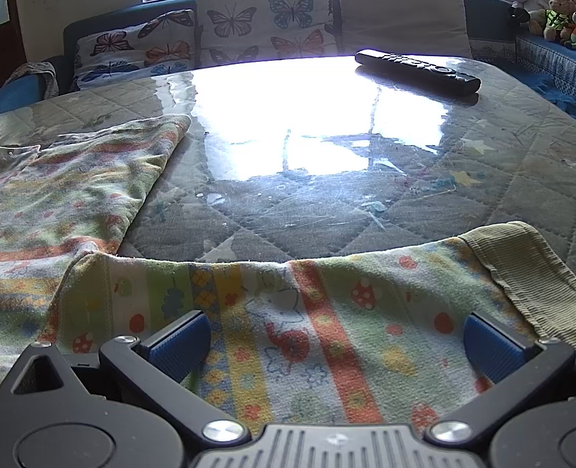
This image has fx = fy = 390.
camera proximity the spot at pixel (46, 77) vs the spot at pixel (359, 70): spot at pixel (359, 70)
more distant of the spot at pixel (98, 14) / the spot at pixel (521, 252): spot at pixel (98, 14)
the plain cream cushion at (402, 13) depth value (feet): 4.8
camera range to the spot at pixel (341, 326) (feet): 0.5
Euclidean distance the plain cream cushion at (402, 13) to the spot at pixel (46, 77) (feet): 5.3
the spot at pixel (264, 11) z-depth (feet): 4.8
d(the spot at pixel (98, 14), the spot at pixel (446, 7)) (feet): 5.6
